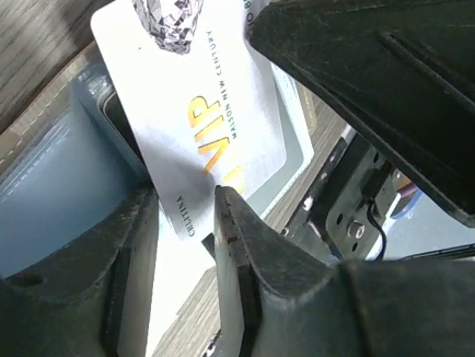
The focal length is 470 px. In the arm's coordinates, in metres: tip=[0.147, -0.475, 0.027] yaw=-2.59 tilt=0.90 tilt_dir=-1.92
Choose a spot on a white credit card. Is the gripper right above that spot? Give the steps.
White credit card: pixel (192, 77)
Where the gripper would land: (182, 191)
Gap right in the picture ≈ 0.001 m
Gap up in the picture ≈ 0.037 m
Picture right, in the arm's axes = (cos(yaw), sin(yaw)) = (cos(-2.59), sin(-2.59)) = (-0.852, -0.524)
Picture up, in the arm's axes = (-sin(yaw), cos(yaw)) = (0.524, -0.852)
Move = gap right * picture right + gap up * picture up = 0.001 * (-0.852, -0.524) + 0.037 * (0.524, -0.852) = (0.019, -0.032) m
New position = tip + move = (0.147, -0.475) + (0.019, -0.032) = (0.166, -0.507) m
Distance to move = sqrt(0.019^2 + (-0.032)^2) = 0.037 m
Lined up (within 0.02 m)? 0.037 >= 0.02, so no
